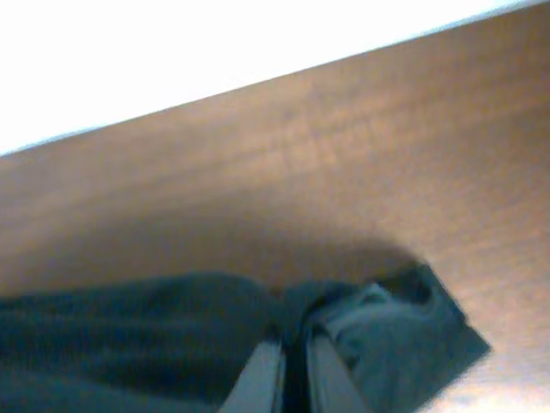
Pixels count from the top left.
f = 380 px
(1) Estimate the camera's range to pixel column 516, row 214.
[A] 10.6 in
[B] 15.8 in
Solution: B
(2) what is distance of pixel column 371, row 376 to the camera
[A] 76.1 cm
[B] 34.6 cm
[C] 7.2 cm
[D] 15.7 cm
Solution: B
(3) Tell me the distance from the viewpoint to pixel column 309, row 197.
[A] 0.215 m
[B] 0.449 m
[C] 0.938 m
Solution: B
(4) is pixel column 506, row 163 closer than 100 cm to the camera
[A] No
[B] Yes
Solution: B
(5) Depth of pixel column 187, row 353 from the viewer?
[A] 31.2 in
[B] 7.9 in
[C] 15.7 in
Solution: C
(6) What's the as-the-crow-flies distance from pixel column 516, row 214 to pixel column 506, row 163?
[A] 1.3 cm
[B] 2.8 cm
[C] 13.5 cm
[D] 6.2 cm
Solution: D
